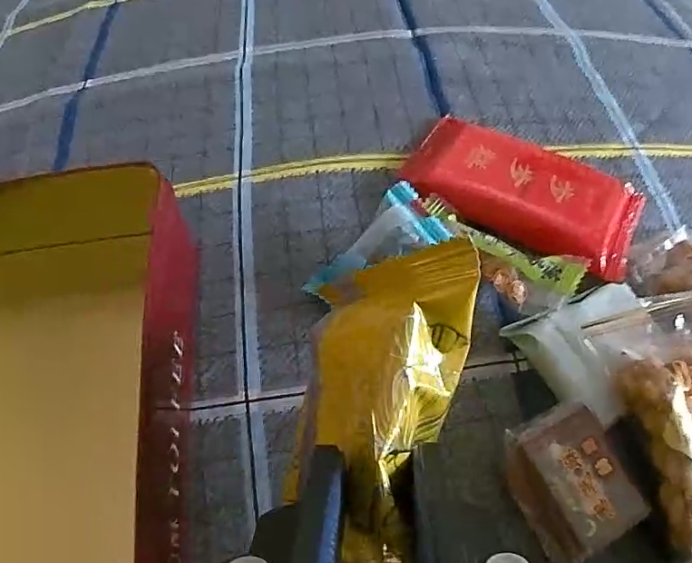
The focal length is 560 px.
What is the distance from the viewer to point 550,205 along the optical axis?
226 mm

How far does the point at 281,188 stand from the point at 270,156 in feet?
0.07

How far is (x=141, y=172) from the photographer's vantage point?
0.20m

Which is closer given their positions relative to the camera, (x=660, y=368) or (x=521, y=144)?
(x=660, y=368)

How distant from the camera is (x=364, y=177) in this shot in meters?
0.26

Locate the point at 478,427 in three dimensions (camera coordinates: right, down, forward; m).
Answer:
(0.048, 0.053, 0.194)

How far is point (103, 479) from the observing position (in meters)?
0.19

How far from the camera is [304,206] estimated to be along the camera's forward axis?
25.0 cm

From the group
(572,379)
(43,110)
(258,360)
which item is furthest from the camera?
(43,110)

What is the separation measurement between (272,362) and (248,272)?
0.04 meters

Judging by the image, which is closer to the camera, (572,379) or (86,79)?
(572,379)

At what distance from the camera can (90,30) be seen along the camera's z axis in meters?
0.35

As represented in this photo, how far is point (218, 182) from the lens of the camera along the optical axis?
0.26m

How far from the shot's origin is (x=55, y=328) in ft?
0.72

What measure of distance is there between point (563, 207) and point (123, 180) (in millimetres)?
181

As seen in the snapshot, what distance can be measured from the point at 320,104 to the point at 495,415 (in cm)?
18.2

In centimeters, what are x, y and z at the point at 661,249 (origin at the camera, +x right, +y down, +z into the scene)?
(14.5, -1.7, 22.9)

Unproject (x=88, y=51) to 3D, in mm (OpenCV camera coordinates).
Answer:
(-177, -159, 332)

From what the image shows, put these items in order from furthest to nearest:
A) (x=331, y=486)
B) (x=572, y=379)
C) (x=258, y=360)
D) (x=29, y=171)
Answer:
(x=29, y=171), (x=258, y=360), (x=572, y=379), (x=331, y=486)

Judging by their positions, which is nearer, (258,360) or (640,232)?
(258,360)

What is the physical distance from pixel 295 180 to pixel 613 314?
15.2 centimetres

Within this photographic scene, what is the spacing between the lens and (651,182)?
0.26 metres

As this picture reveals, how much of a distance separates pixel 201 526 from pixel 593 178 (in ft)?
0.72
